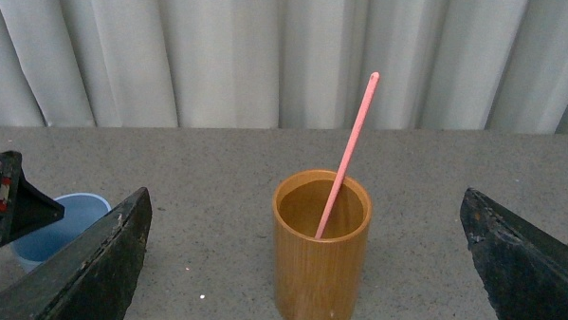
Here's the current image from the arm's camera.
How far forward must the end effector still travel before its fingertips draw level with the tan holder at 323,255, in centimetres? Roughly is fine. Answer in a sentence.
The forward distance from the fingertips along the approach axis to the tan holder at 323,255 is 12 centimetres.
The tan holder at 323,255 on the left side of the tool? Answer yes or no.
no
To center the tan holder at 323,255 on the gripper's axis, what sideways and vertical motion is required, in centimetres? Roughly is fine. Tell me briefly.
The gripper should go 3 centimetres right and 16 centimetres down.
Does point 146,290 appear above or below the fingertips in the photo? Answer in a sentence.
In the photo, point 146,290 is below the fingertips.
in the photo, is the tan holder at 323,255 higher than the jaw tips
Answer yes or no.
No.
